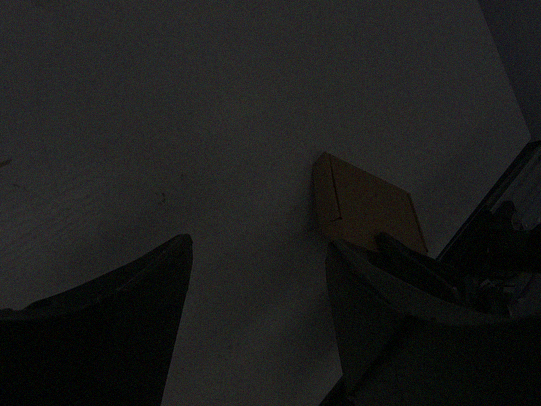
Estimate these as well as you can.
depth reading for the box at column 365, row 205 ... 33 cm.
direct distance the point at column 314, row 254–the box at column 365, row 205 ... 7 cm.
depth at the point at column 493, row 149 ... 54 cm.
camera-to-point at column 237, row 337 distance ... 31 cm.
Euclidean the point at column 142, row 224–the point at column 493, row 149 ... 56 cm.
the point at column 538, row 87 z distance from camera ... 61 cm.
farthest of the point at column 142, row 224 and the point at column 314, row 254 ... The point at column 314, row 254.
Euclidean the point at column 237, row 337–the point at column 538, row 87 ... 70 cm.
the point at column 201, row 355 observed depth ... 29 cm.
